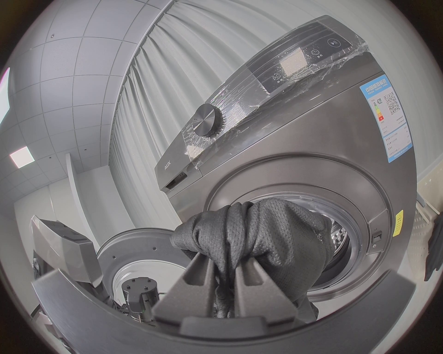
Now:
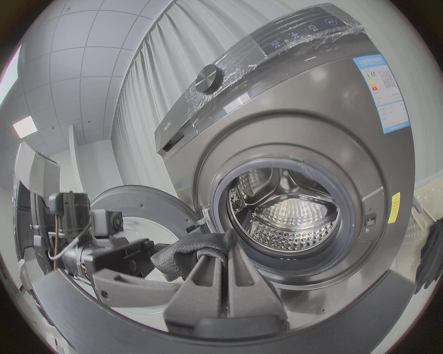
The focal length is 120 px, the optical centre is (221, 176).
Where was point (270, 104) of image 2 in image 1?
[276, 147]
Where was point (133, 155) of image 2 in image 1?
[132, 181]
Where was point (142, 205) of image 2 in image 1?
[155, 247]
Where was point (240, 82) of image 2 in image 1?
[242, 124]
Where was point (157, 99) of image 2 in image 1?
[151, 126]
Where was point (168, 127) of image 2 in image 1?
[169, 166]
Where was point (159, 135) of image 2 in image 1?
[160, 173]
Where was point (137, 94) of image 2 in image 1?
[131, 121]
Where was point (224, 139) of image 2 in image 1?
[230, 181]
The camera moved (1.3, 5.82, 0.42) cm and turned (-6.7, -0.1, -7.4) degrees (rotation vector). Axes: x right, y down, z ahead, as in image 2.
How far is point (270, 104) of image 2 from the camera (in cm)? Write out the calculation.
Match in image 1: (276, 147)
Lens distortion: too large to triangulate
Estimated depth ≈ 15.8 cm
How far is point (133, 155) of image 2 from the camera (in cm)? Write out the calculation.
Match in image 1: (132, 181)
Lens distortion: too large to triangulate
Estimated depth ≈ 196.2 cm
